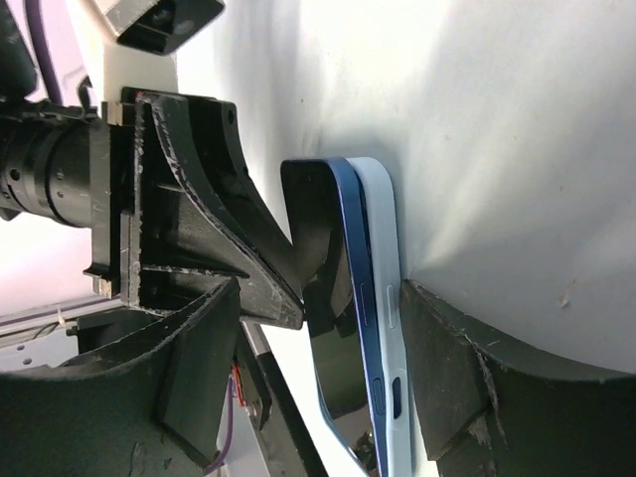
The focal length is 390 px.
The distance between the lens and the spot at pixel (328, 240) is 16 cm.
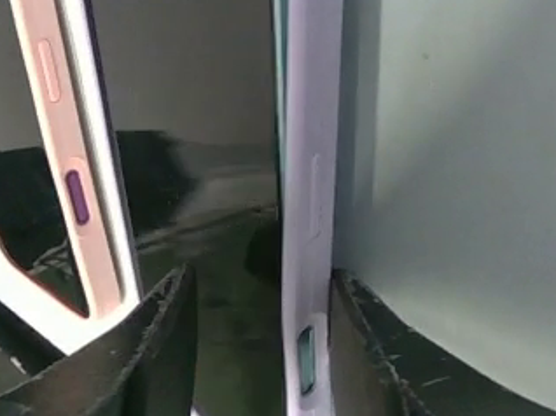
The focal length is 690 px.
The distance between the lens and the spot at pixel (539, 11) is 10 cm.
